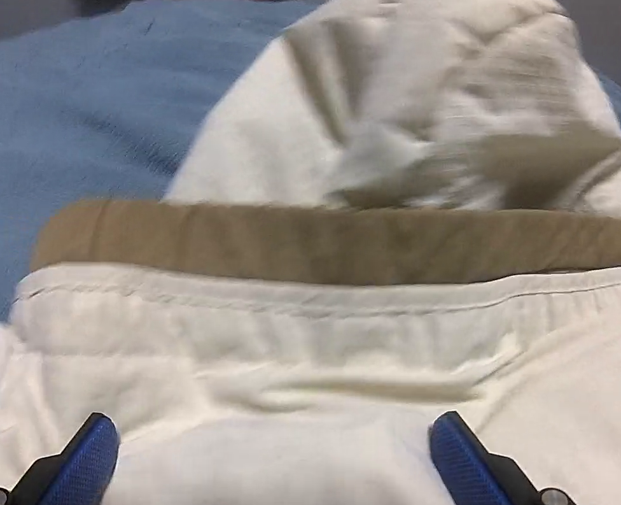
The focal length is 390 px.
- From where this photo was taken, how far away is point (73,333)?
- 10.5 centimetres
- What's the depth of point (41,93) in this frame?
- 29.5 centimetres
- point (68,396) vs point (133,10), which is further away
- point (133,10)
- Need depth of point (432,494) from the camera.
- 8.6 centimetres
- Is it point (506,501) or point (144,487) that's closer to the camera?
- point (506,501)
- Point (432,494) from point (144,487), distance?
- 8.0 centimetres
